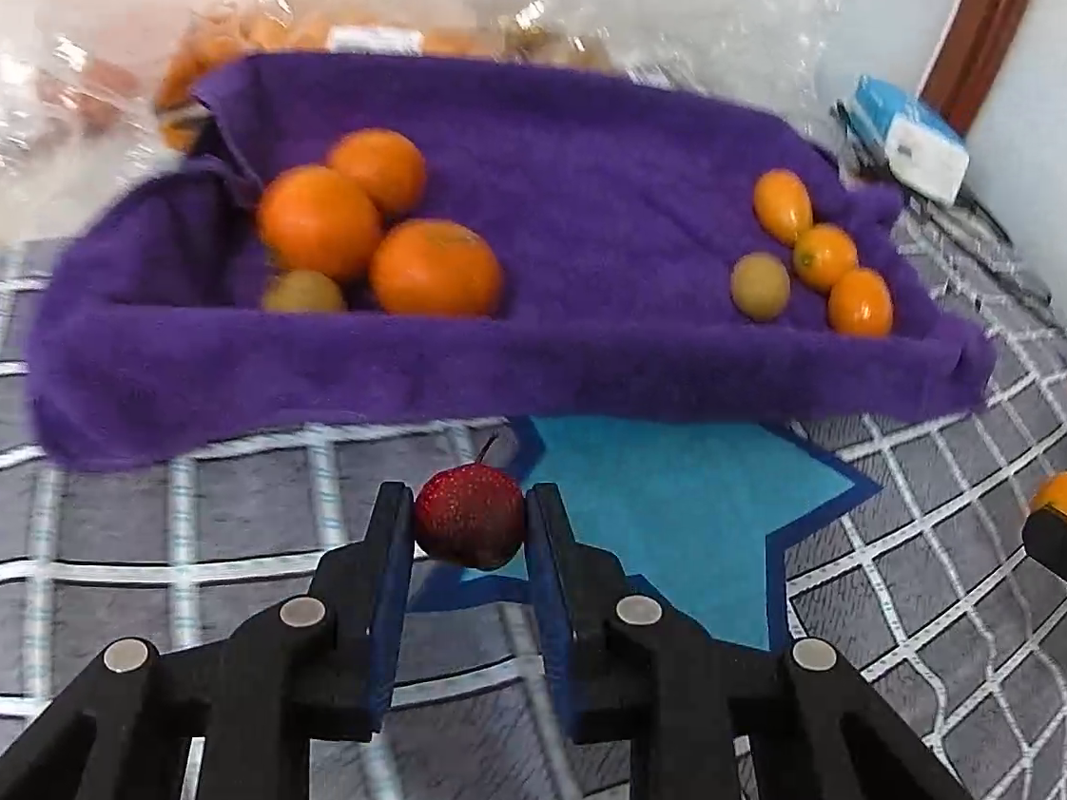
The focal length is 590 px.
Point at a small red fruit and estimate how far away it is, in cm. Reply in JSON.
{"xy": [470, 515], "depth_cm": 11.4}
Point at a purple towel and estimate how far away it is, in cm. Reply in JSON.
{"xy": [572, 187], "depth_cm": 27.3}
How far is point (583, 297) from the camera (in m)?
0.221
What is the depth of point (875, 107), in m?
0.423
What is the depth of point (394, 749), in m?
0.114
